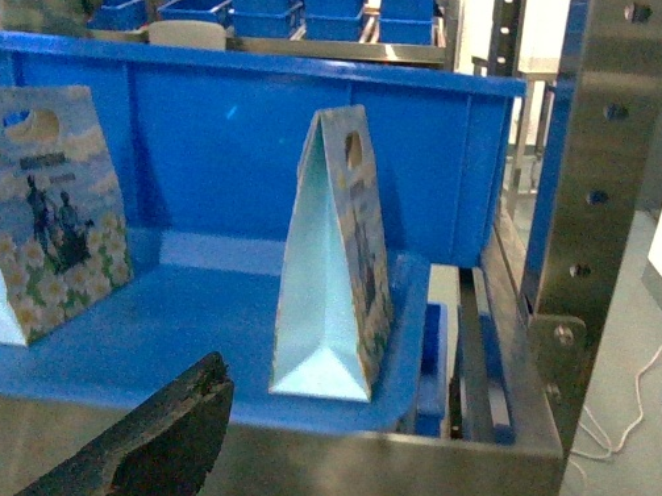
Q: The bag at [50, 254] is on the left or the right of the end effector?
a. right
b. left
A: b.
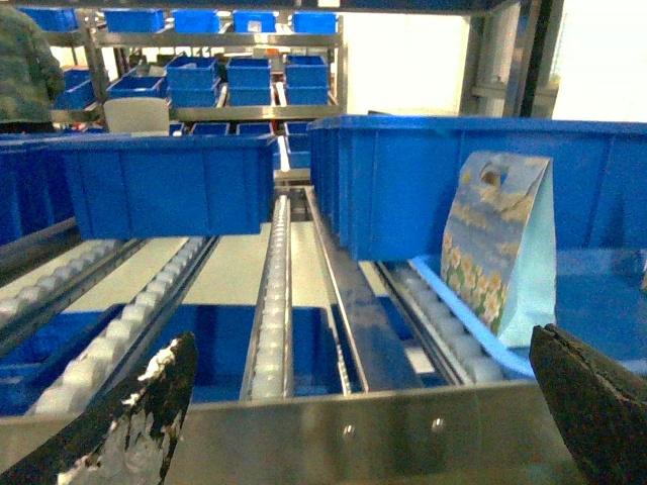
Q: The bag at [499, 258] is on the left or the right of the end effector?
a. right
b. left
A: a.
